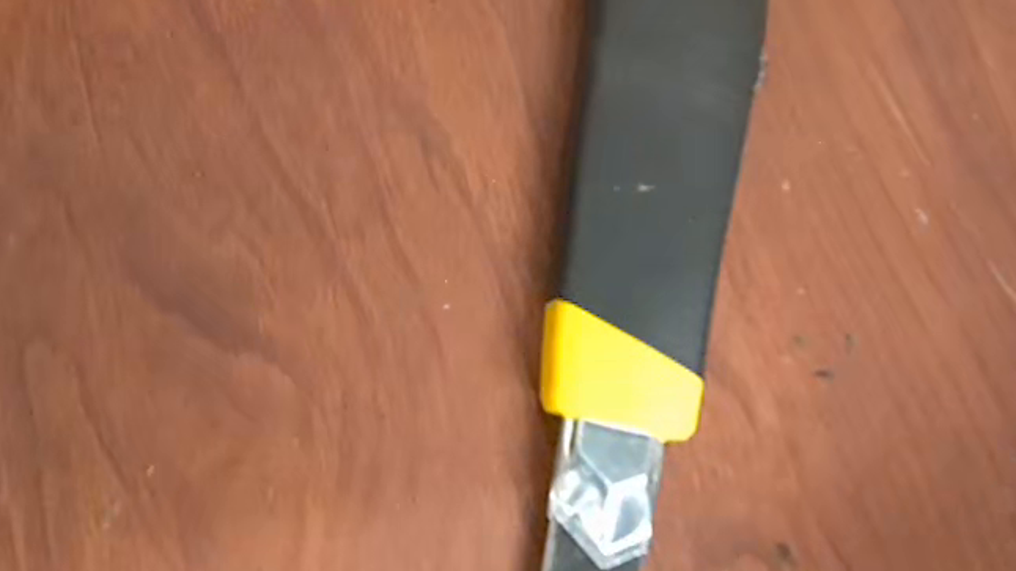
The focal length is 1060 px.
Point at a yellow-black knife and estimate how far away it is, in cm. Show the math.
Position in the image: (669, 92)
Endpoints: (549, 298), (712, 313)
Apparent size = √((712 - 549)² + (313 - 298)²) = 164 px
Real size ≈ 3.1 cm
Distance from the camera = focal length × real size / apparent size = 1060 × 3.1 / 164 = 20.0 cm
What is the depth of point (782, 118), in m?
0.23
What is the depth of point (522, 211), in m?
0.21
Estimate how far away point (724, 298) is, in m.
0.21
